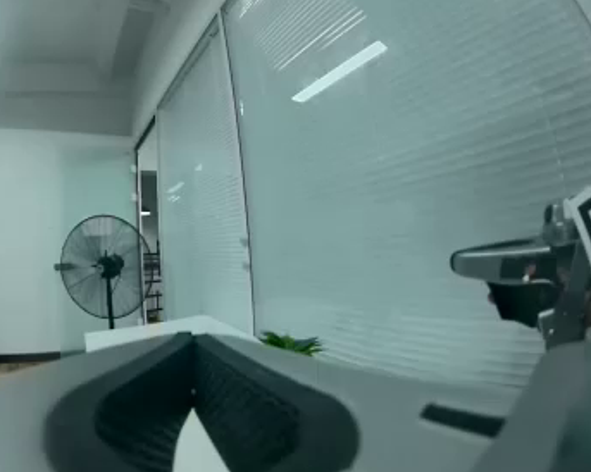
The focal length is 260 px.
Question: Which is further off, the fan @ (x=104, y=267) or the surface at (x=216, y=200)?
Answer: fan @ (x=104, y=267)

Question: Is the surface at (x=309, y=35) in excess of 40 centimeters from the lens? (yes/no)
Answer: yes

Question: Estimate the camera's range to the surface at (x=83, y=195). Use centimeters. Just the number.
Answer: 198.5

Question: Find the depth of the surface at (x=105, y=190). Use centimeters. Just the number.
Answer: 216.2

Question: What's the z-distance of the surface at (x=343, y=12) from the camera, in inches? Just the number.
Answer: 25.2

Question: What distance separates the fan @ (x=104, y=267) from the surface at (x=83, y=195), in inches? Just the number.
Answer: 45.0

